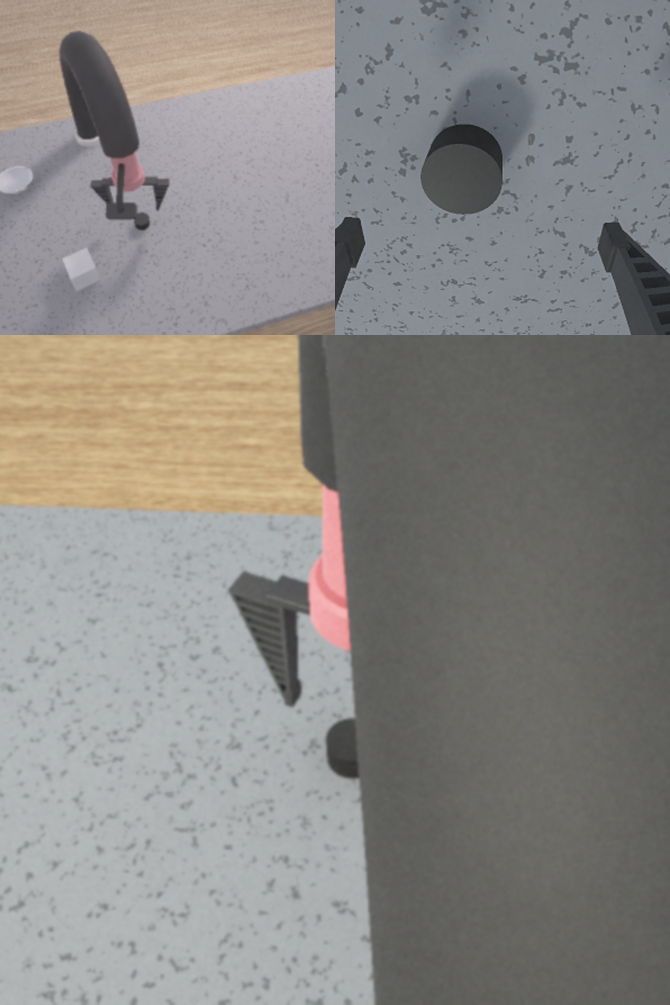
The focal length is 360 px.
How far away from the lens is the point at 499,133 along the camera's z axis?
0.178 meters

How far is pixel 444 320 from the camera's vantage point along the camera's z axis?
9.90 inches

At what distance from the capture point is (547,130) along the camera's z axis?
17.7 centimetres

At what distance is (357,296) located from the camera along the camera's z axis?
0.790 feet

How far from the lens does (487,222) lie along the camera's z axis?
8.05 inches

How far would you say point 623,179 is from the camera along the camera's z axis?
19.1 centimetres

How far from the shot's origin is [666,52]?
6.15 inches

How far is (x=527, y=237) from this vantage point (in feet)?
0.690

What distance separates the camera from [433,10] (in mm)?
148
